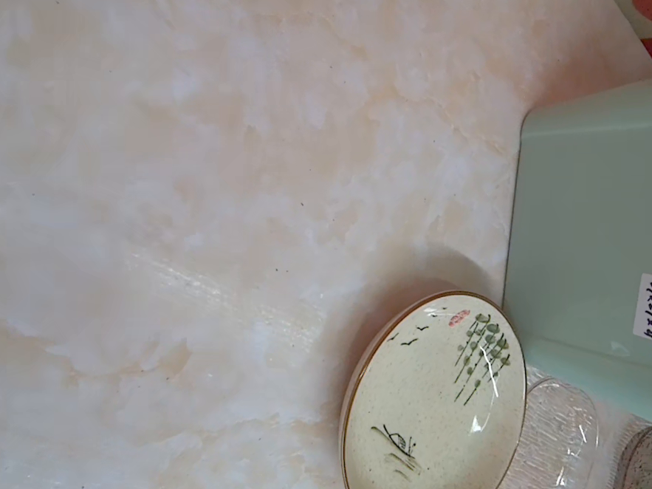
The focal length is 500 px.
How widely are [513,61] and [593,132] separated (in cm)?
9.5

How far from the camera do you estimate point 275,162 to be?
1.034 ft

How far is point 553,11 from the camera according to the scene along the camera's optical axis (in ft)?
1.394

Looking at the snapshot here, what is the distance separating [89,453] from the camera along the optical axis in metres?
0.277

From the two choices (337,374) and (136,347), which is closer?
(136,347)

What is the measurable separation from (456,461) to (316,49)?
317 millimetres

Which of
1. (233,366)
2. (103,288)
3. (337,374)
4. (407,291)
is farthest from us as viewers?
(407,291)

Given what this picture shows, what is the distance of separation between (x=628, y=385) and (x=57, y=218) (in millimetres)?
356

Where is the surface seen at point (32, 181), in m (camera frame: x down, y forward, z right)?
(-0.029, 0.255, -0.145)

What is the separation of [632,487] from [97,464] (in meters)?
0.574

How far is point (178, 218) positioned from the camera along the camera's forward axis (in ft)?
0.950

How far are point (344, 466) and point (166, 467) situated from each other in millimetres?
109

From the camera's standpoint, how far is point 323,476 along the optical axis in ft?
1.150

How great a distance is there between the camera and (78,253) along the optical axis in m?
0.267

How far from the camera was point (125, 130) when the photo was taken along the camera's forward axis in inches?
10.75

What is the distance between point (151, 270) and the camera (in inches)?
11.21

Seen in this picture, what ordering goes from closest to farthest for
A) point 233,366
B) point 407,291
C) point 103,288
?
point 103,288, point 233,366, point 407,291

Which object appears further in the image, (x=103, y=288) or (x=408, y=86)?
(x=408, y=86)

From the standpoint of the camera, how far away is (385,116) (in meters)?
0.351

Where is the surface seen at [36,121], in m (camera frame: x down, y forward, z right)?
(-0.056, 0.254, -0.142)

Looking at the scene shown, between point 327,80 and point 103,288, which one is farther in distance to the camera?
point 327,80

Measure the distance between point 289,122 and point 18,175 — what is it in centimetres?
15.0

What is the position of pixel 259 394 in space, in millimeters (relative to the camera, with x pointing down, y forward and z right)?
(91, 322, -42)
